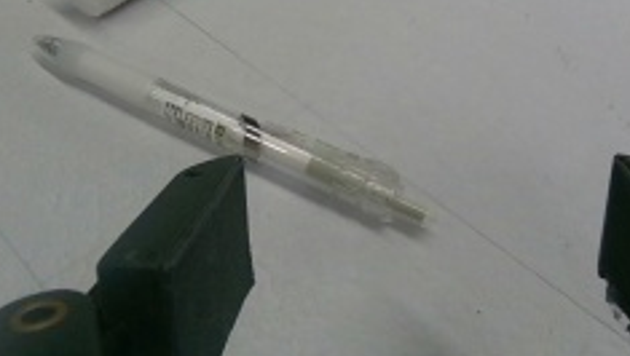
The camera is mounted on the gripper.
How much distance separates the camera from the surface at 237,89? 201 mm
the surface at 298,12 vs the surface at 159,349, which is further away the surface at 298,12
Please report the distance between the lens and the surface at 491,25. 220 mm
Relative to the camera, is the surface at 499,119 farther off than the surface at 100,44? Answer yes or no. no
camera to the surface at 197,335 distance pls 78 mm
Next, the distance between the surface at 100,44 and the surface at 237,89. 57 mm
